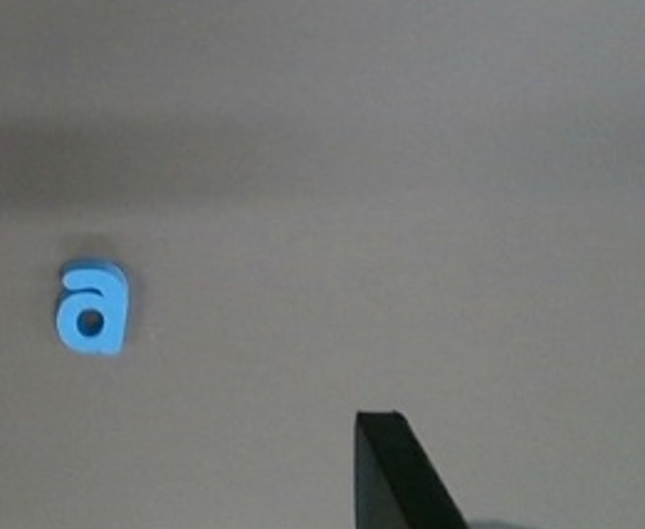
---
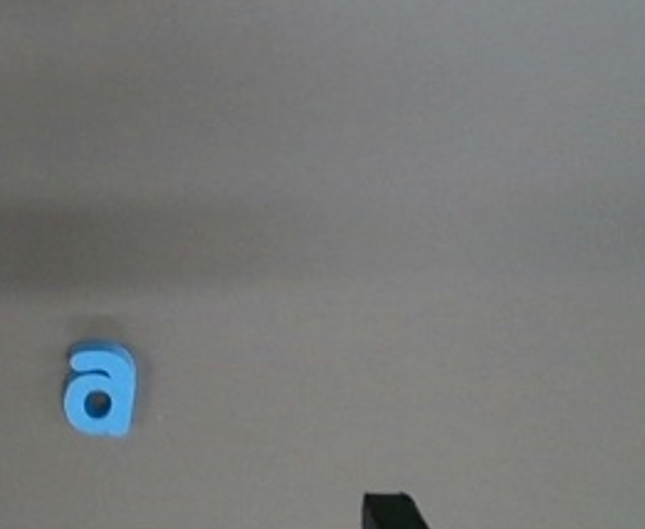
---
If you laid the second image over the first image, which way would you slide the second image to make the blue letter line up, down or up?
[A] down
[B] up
B
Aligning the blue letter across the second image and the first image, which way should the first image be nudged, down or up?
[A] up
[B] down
B
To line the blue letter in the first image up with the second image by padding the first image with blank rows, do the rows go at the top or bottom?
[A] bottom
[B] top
B
